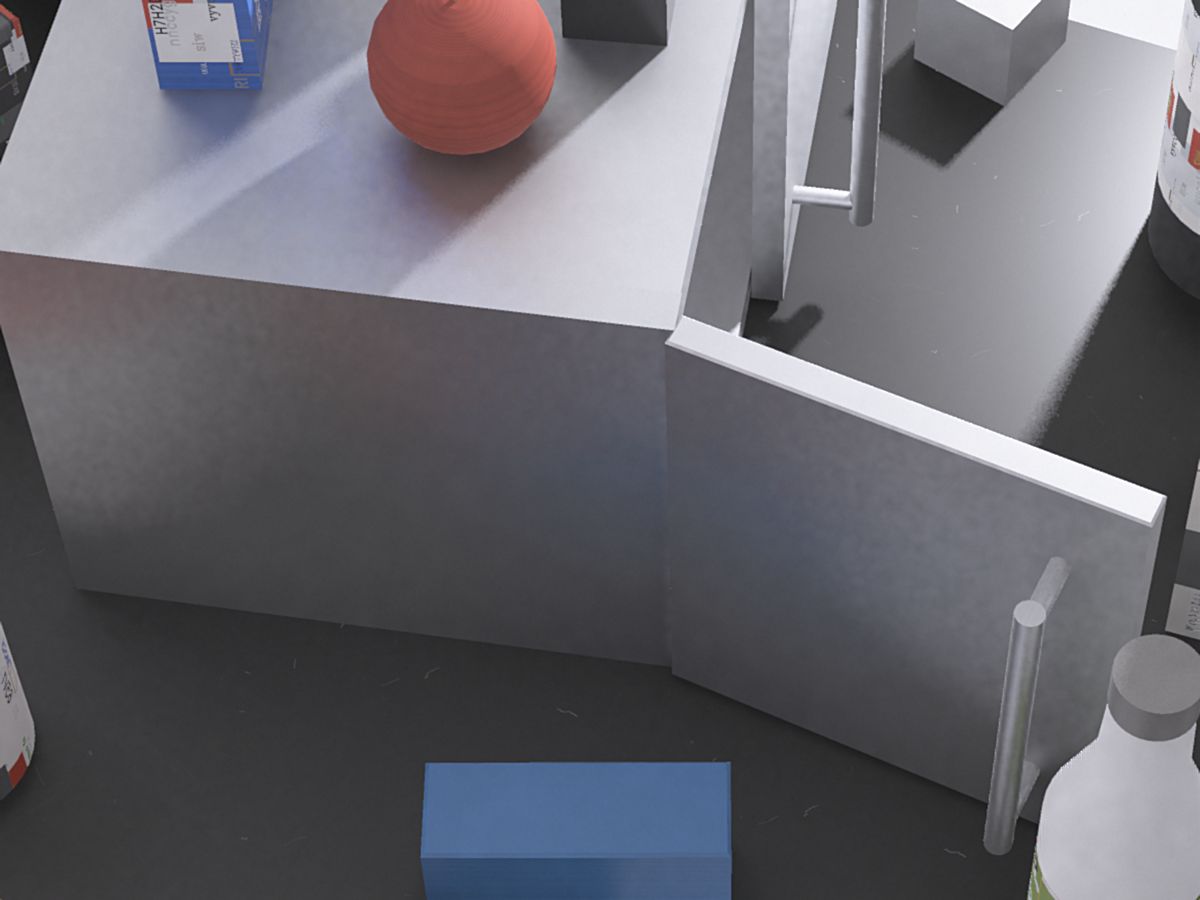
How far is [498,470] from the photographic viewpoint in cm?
122.3

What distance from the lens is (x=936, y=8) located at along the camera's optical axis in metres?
1.473

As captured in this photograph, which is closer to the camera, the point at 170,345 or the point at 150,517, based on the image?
the point at 170,345

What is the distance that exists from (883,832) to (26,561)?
377mm

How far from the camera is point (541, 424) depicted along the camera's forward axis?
1.195 meters

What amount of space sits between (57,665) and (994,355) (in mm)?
422

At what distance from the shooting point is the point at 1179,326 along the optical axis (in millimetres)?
1410

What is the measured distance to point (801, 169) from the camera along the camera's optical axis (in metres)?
1.435

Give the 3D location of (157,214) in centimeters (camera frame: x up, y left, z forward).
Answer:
(8.6, 16.1, 117.5)

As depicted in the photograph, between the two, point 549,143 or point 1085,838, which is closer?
point 1085,838

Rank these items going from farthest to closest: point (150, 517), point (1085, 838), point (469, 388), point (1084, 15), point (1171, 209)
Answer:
point (1084, 15)
point (1171, 209)
point (150, 517)
point (469, 388)
point (1085, 838)

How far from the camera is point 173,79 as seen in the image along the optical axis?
47.47 inches

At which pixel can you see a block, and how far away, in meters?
[577, 831], 1.201 meters

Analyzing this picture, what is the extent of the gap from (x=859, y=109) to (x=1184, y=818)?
38.9 centimetres

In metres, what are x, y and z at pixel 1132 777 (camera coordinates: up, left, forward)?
(-0.107, -0.174, 1.058)

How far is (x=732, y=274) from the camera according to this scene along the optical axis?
1.413m

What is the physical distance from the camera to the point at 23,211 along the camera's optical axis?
1.178 meters

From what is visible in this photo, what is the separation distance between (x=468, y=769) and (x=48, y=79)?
304 mm
